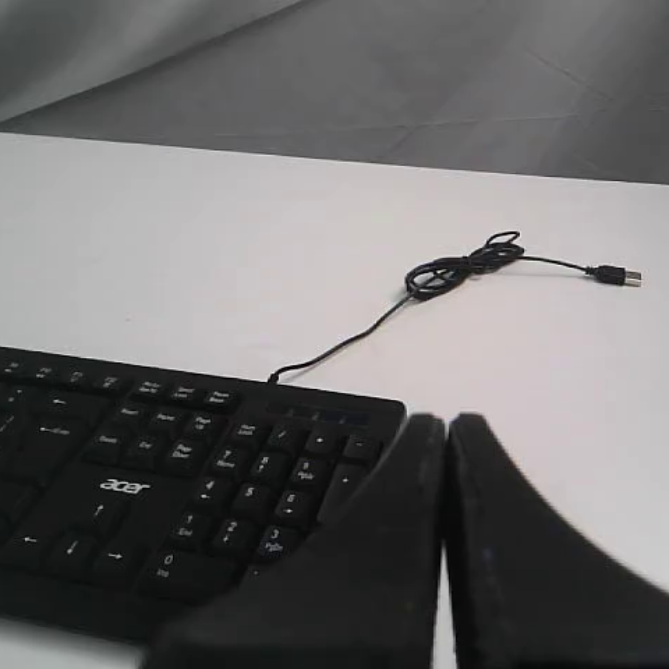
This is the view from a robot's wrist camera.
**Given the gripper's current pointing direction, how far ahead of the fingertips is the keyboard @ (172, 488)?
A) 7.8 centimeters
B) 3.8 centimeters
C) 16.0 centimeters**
C) 16.0 centimeters

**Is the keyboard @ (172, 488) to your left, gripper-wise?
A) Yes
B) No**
A) Yes

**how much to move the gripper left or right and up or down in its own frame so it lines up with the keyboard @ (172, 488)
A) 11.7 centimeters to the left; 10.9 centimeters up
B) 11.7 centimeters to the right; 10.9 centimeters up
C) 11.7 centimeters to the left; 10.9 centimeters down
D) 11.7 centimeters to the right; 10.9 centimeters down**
C) 11.7 centimeters to the left; 10.9 centimeters down

